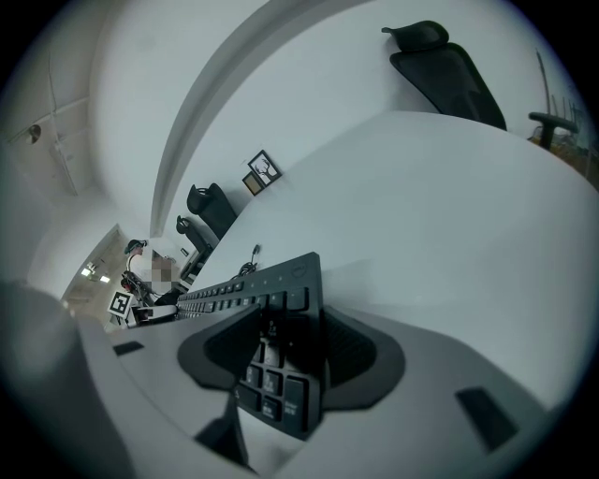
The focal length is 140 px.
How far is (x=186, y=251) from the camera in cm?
183.3

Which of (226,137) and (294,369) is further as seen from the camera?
(226,137)

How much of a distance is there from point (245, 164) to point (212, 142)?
0.954ft

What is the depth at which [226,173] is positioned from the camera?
0.922 meters

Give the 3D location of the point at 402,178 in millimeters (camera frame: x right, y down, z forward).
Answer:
(180, -101, 200)

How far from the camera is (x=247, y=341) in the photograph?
0.088 metres

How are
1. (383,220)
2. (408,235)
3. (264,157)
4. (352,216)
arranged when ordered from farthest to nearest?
(264,157) → (352,216) → (383,220) → (408,235)

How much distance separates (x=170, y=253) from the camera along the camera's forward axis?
2.092 meters

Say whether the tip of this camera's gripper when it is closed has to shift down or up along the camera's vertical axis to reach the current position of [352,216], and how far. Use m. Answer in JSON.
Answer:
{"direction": "up", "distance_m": 0.087}

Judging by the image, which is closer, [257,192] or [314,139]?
[314,139]

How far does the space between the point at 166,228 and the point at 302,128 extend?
7.118ft

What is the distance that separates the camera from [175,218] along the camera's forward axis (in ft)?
4.534

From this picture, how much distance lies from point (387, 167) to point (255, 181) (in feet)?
2.772

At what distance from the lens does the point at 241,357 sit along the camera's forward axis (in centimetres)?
7.9

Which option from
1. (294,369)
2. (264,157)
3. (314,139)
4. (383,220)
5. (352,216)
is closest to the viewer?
(294,369)

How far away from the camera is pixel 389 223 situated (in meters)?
0.168

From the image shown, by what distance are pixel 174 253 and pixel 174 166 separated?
181.2 cm

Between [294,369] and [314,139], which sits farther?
[314,139]

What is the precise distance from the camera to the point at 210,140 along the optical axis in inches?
30.11

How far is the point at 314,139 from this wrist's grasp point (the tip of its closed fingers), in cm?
82.0

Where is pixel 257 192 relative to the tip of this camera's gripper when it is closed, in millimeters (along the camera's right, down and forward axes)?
(-277, -374, 853)

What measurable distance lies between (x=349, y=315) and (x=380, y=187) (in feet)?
0.743

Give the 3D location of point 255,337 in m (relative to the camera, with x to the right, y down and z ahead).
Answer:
(-0.034, 0.081, 0.099)

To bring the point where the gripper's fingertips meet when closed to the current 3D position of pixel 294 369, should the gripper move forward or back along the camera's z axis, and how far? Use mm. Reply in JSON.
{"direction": "back", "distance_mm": 21}

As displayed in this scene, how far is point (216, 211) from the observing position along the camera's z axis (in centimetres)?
97.2

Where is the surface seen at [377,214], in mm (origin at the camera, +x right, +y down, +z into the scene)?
(117, -33, 191)

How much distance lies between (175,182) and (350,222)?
1.567m
